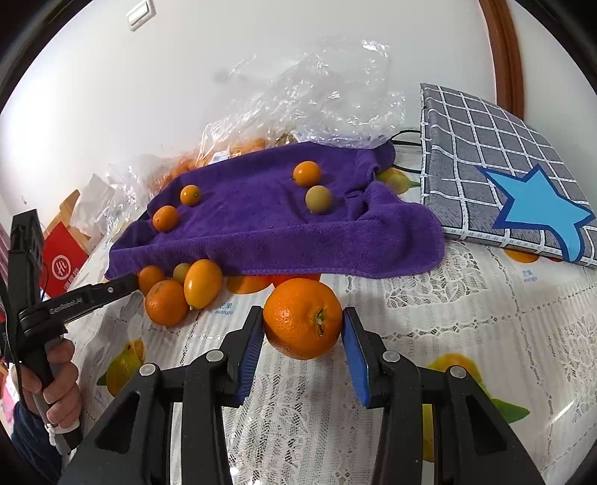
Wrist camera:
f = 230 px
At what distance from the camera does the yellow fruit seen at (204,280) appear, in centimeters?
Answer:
Looks like 16.8 centimeters.
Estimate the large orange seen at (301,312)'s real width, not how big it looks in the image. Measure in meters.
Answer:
That'd be about 0.037 meters.
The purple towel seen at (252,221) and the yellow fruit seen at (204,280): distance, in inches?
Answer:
It comes to 3.9 inches.
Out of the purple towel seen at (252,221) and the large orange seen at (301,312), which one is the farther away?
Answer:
the purple towel
